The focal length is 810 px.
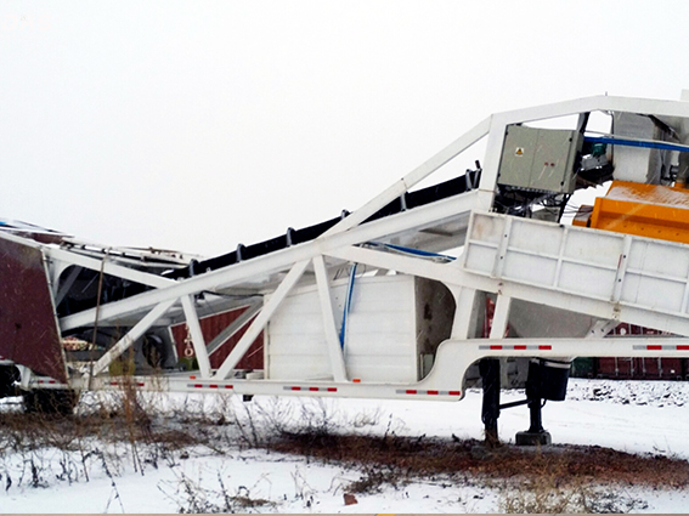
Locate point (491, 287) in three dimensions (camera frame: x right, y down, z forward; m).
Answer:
(1.39, 0.28, 7.66)

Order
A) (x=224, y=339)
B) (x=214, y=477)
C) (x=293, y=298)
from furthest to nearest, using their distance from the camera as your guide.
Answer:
(x=224, y=339)
(x=293, y=298)
(x=214, y=477)

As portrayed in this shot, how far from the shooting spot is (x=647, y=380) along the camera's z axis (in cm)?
1868

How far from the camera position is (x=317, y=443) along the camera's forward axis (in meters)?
9.22

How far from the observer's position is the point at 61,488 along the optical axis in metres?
6.90

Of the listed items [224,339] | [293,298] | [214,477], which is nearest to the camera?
[214,477]

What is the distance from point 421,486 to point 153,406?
11.6 ft

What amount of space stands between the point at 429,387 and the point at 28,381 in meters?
5.55

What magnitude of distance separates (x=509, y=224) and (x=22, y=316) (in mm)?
6460

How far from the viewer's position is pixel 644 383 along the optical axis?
18270 millimetres

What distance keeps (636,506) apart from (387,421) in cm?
598

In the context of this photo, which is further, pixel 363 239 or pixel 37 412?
pixel 37 412

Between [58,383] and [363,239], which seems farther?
[58,383]

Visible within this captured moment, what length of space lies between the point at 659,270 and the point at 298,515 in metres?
3.65

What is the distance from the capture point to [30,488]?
6.92 meters

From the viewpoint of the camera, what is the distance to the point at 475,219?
25.4ft

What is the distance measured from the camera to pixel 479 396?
18.0 meters

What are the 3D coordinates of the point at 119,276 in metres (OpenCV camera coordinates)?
(-2.79, 0.23, 10.03)

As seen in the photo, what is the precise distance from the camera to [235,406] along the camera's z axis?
13967 millimetres

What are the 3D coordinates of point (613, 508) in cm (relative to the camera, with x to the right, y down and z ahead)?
(203, 190, 615)

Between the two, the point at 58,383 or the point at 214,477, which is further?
the point at 58,383

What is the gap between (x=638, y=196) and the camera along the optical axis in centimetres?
746

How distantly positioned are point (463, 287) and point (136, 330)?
4.10m
